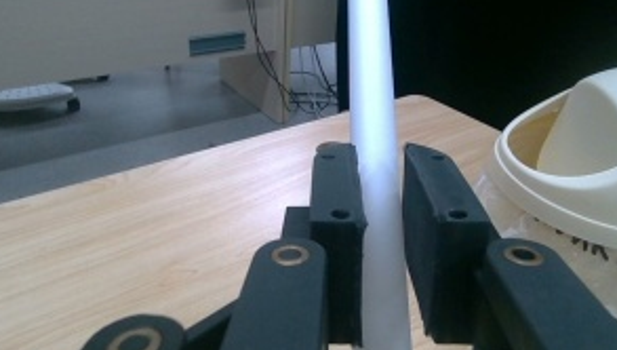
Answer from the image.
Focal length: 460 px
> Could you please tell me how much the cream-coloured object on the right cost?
I'm sorry, but I can't tell its price from the photo.
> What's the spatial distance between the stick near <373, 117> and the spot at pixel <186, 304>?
approx 306 mm
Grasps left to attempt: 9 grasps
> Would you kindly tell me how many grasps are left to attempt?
There are 9 grasps left to attempt.
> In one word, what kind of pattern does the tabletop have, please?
Woodgrain
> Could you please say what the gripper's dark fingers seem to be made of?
They seem to be made of black plastic.
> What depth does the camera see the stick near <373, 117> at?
The depth is 103 mm.
